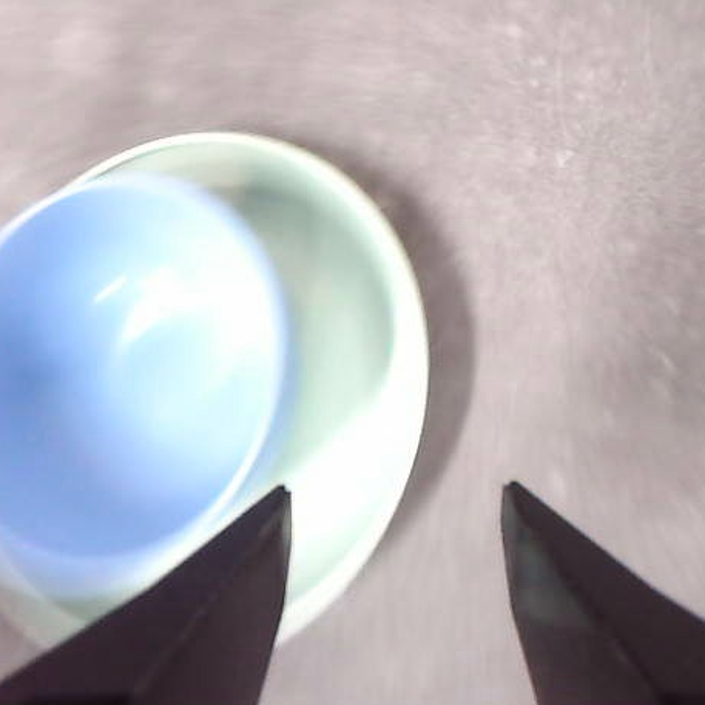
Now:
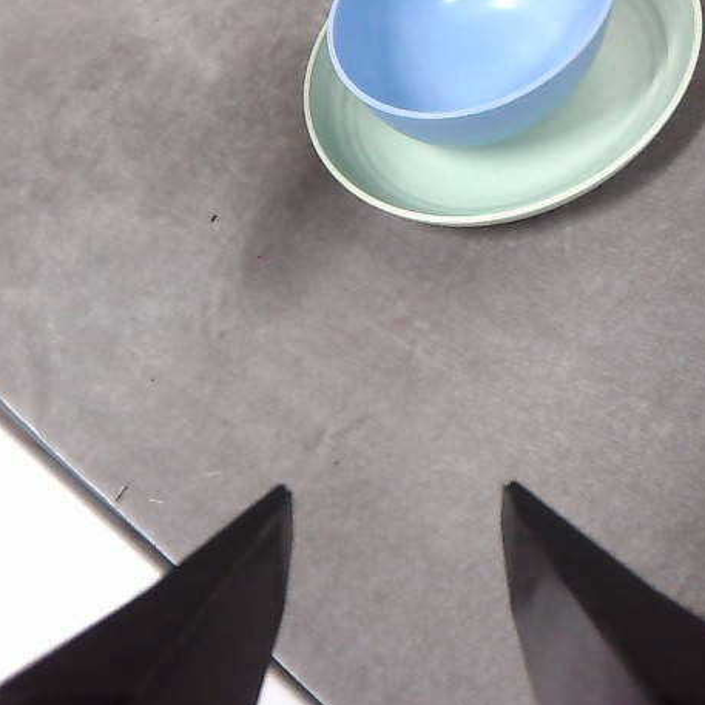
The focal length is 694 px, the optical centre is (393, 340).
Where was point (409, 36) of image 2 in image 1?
[71, 361]
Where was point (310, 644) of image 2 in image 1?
out of view
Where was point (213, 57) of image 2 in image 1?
out of view
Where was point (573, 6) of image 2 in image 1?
[260, 294]
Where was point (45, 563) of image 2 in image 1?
out of view
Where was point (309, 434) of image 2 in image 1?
out of view
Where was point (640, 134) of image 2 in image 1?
[388, 479]
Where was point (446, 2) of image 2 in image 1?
[107, 299]
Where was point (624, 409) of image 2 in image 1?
out of view
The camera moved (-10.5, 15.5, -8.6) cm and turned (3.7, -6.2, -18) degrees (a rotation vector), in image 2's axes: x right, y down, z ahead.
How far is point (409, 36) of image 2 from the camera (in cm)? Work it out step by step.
Match in image 1: (71, 361)
Lens distortion: small
With the camera's turn undone = (71, 361) rotated by (-3.7, 6.2, 18) degrees = (159, 318)
Parallax in y = 318 − 36 = 282 px
Pixels from centre = 318 − 340 = -22 px
Depth = (focal length × move down − pixels from centre × move ahead) ÷ parallax = (694 × 15.5 − (-22) × (-8.6)) ÷ 282 = (10757 − 189.2) ÷ 282 = 10567.8 ÷ 282 = 37.5 cm
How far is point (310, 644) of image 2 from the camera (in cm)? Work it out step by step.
Match in image 1: out of view, so can't triangulate
Depth ≈ 29.5 cm
